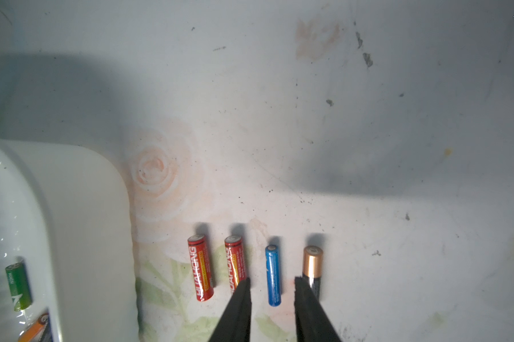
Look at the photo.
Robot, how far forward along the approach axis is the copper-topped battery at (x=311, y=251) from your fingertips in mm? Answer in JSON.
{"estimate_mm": 40}
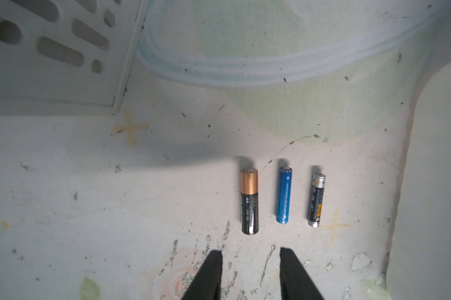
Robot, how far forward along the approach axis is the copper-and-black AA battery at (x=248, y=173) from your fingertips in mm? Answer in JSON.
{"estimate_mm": 52}
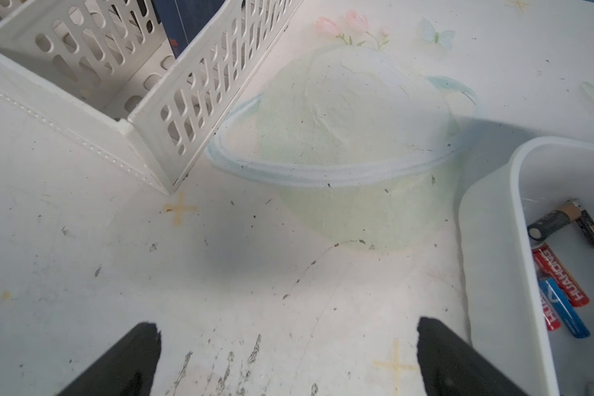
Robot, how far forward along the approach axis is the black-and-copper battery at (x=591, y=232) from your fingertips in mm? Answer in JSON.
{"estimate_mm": 121}
